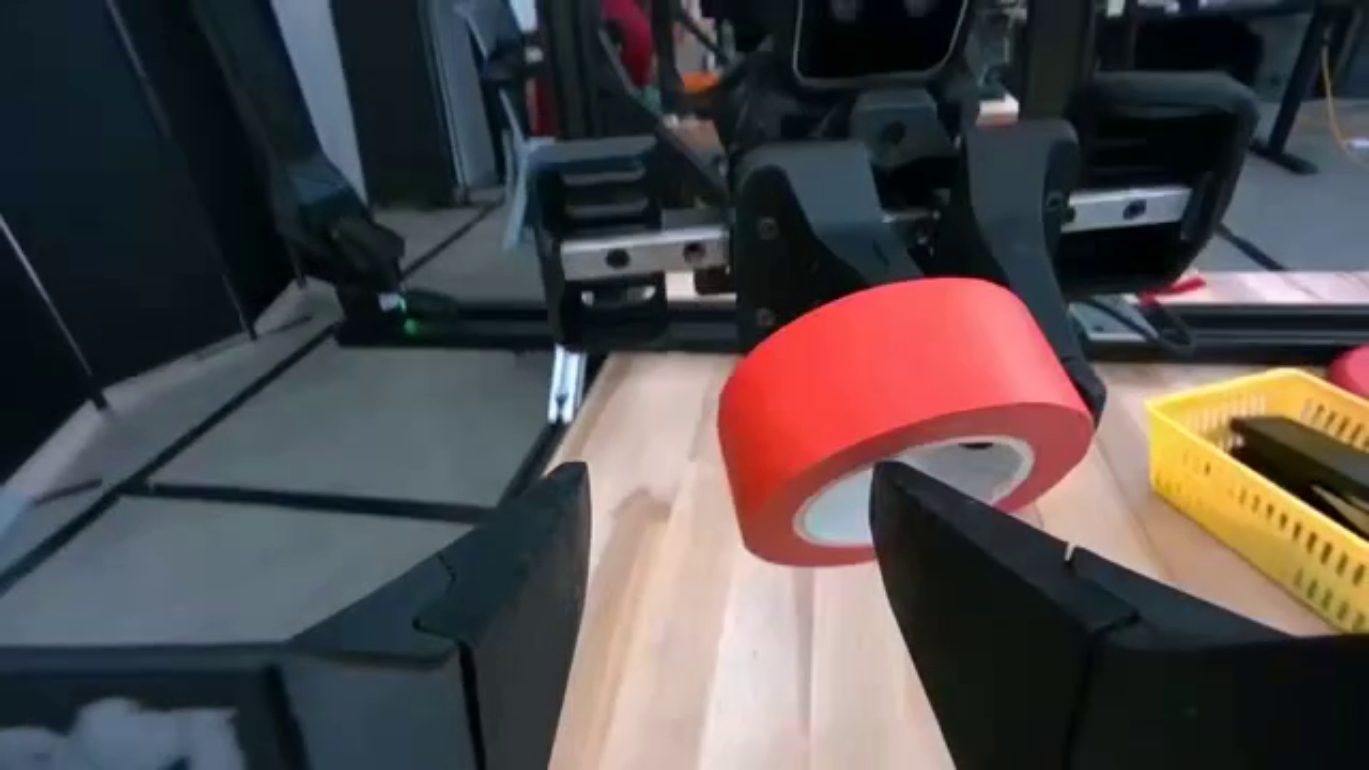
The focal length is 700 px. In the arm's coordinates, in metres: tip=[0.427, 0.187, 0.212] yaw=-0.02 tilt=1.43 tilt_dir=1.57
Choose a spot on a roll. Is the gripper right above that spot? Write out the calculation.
Roll: pixel (899, 407)
Spot straight below the gripper: (746, 503)
Error right in the picture ≈ 0.023 m
Error up in the picture ≈ -0.002 m
Picture right, in the arm's axes = (cos(yaw), sin(yaw)) = (cos(-0.02), sin(-0.02)) = (1.000, -0.020)
Picture up, in the arm's axes = (-sin(yaw), cos(yaw)) = (0.020, 1.000)
Move = error right × picture right + error up × picture up = 0.023 × (1.000, -0.020) + (-0.002) × (0.020, 1.000) = (0.023, -0.002) m
New position = tip + move = (0.427, 0.187) + (0.023, -0.002) = (0.450, 0.185) m
Distance to move = √(0.023² + (-0.002)²) = 0.023 m
Lined up (within 0.02 m)? 0.023 ≥ 0.02, so no
